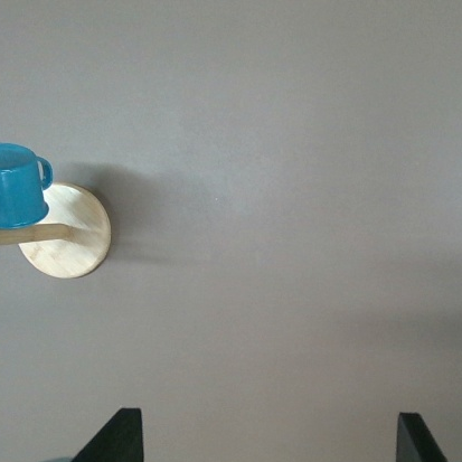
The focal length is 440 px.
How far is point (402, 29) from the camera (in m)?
0.543
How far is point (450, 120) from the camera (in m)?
0.555
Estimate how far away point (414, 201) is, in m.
0.571
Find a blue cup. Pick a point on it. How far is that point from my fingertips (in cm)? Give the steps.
Where the fingertips would meet: at (270, 437), depth: about 16.4 cm
Blue cup: at (7, 181), depth: about 43.6 cm
Ahead = object depth - fingertip depth = 43.6 - 16.4 = 27.2 cm
Right of the fingertips: about -28.5 cm
Down from the fingertips: about -15.5 cm
Distance = sqrt(ahead^2 + right^2 + down^2) = sqrt(27.2^2 + (-28.5)^2 + (-15.5)^2) = 42.3 cm
